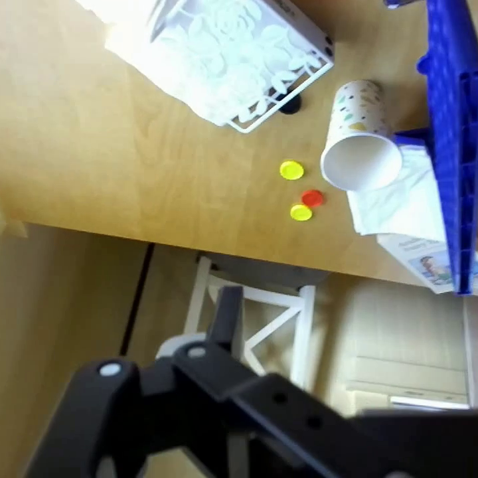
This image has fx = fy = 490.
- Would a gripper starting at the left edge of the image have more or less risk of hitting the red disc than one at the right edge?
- Less
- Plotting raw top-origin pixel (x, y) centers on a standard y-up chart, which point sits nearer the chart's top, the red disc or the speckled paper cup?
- The red disc
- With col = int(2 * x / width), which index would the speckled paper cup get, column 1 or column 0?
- Column 1
